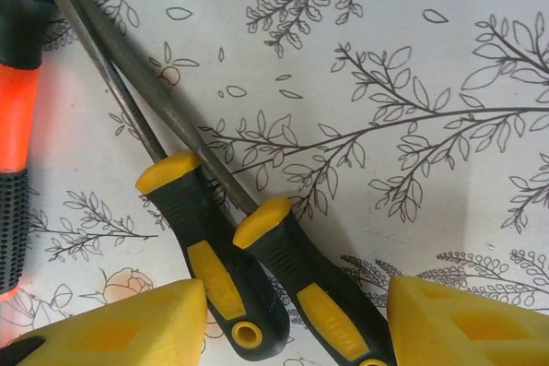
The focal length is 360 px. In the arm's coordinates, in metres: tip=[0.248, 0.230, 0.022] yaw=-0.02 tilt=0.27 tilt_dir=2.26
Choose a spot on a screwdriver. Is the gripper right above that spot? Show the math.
Screwdriver: pixel (25, 8)
Spot straight below the gripper: (298, 292)
Offset right in the image ~ -0.063 m
Offset up in the image ~ 0.073 m
Image right, in the arm's axes = (cos(yaw), sin(yaw)) = (cos(-0.02), sin(-0.02)) = (1.000, -0.020)
Image up, in the arm's axes = (-sin(yaw), cos(yaw)) = (0.020, 1.000)
Move = offset right * image right + offset up * image up = -0.063 * (1.000, -0.020) + 0.073 * (0.020, 1.000) = (-0.062, 0.074) m
Goal = tip + move = (0.248, 0.230) + (-0.062, 0.074) = (0.186, 0.304) m
Length of the move = sqrt((-0.062)**2 + 0.074**2) = 0.097 m
Lined up (within 0.02 m)? 0.097 >= 0.02, so no
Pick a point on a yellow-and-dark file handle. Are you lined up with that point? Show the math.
Yellow-and-dark file handle: pixel (248, 310)
Spot straight below the gripper: (298, 292)
Offset right in the image ~ -0.013 m
Offset up in the image ~ -0.005 m
Image right, in the arm's axes = (cos(yaw), sin(yaw)) = (cos(-0.02), sin(-0.02)) = (1.000, -0.020)
Image up, in the arm's axes = (-sin(yaw), cos(yaw)) = (0.020, 1.000)
Move = offset right * image right + offset up * image up = -0.013 * (1.000, -0.020) + (-0.005) * (0.020, 1.000) = (-0.013, -0.005) m
Goal = tip + move = (0.248, 0.230) + (-0.013, -0.005) = (0.235, 0.225) m
Length of the move = sqrt((-0.013)**2 + (-0.005)**2) = 0.014 m
Lined up (within 0.02 m)? 0.014 < 0.02, so yes
